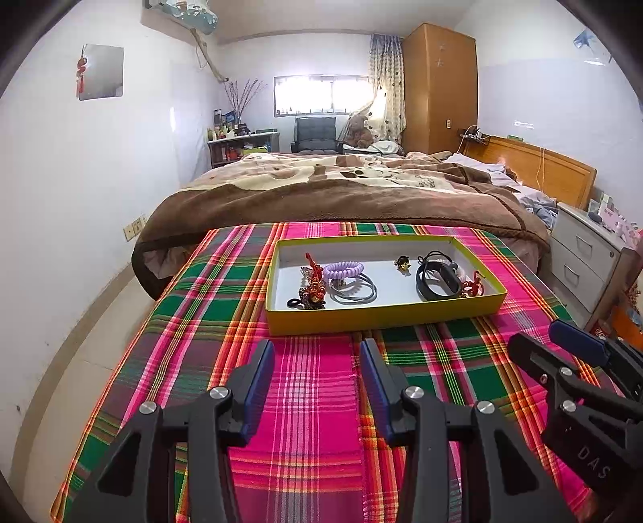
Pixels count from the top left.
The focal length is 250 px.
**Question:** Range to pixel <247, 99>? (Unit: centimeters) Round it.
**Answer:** About 227 cm

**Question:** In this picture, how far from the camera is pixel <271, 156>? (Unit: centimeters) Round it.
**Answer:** About 156 cm

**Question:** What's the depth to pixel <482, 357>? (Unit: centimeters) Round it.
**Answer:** About 20 cm

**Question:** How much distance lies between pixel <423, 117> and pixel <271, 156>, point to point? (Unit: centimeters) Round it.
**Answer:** About 154 cm

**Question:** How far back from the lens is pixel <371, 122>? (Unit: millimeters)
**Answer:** About 2399 mm

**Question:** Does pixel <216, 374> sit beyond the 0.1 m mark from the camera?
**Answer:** Yes

